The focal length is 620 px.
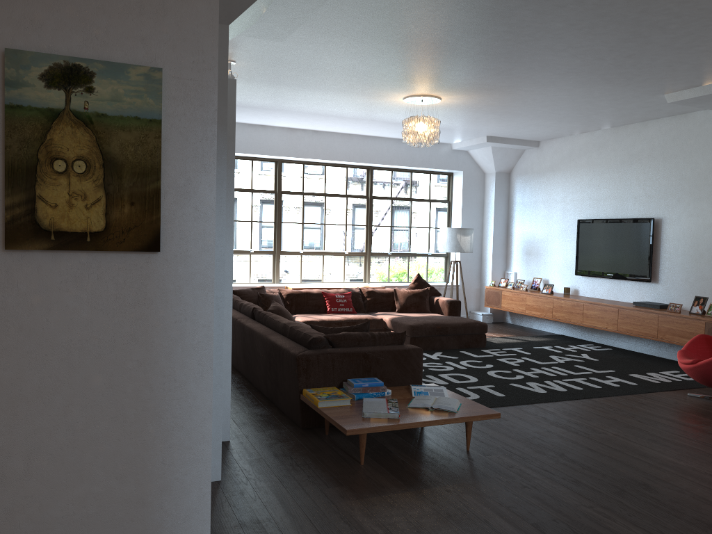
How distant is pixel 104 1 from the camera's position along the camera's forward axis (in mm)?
1960

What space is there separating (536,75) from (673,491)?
3.92m

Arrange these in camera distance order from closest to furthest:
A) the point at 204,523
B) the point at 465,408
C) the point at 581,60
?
the point at 204,523 → the point at 465,408 → the point at 581,60

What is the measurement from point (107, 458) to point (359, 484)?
1.78 metres

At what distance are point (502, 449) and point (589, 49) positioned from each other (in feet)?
10.8

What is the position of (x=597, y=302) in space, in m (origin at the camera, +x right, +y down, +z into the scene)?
(3.18, 0.46, 8.12)

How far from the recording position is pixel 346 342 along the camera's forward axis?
475 cm

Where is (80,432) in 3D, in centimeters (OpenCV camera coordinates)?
(-90, 54, 201)

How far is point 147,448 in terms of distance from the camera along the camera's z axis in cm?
209

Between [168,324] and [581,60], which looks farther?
[581,60]

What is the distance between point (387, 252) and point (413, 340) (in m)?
3.02

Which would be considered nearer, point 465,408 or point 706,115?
point 465,408

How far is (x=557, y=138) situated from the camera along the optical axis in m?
9.44

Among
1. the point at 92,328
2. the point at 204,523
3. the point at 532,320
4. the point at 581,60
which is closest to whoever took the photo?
the point at 92,328

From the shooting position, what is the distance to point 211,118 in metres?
2.11

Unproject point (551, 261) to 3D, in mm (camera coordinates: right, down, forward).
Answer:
(3032, -81, 9553)

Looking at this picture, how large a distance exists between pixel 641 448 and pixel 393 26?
11.5 ft

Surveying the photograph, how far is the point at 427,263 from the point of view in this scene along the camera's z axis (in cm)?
1072

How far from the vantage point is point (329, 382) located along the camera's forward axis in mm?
4492

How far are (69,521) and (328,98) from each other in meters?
5.87

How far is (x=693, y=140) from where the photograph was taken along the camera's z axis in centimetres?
733

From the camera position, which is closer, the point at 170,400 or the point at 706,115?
the point at 170,400

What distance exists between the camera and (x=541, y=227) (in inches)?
385
